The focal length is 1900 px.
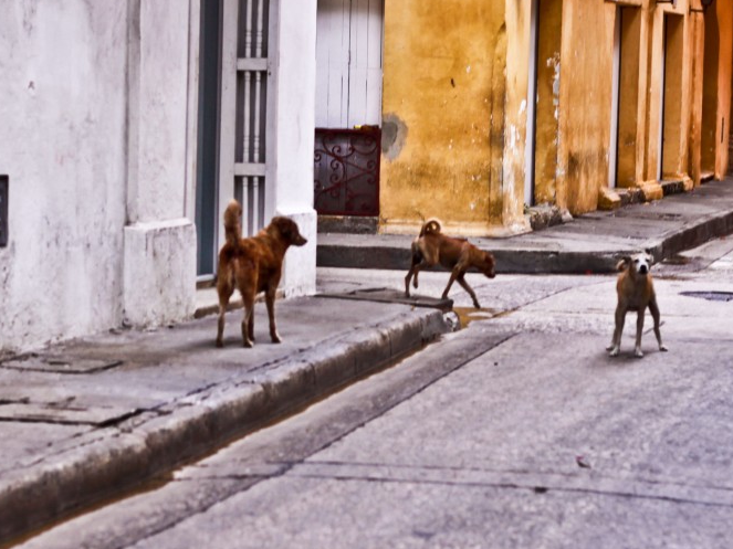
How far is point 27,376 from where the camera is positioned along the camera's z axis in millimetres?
9681

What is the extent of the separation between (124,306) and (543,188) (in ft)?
38.0

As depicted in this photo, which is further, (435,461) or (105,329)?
(105,329)

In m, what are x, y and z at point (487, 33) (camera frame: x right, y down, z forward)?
(1.27, -2.53, 20.05)

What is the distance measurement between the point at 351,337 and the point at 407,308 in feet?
5.56

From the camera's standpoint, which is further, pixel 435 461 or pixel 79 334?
pixel 79 334

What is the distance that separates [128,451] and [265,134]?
5971 mm

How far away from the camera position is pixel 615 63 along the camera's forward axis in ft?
87.3

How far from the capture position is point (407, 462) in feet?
27.4

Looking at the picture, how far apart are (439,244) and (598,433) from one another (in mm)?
5360

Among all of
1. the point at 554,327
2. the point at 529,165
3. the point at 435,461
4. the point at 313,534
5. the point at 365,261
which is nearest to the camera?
the point at 313,534

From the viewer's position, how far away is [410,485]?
7.81m

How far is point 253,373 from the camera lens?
10014 mm

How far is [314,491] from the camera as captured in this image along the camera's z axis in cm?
774

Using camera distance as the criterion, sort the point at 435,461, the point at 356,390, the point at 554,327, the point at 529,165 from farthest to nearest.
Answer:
the point at 529,165
the point at 554,327
the point at 356,390
the point at 435,461

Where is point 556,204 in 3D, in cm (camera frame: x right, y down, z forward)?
(225, -82, 2259)

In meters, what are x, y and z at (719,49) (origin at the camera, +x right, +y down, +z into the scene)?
(6.23, -3.98, 33.72)

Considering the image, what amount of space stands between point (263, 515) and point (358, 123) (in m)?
13.4

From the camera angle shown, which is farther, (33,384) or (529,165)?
(529,165)

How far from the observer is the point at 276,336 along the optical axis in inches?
445

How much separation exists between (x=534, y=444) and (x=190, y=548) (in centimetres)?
245

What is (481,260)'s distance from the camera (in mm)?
14515

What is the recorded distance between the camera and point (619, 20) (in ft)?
88.1
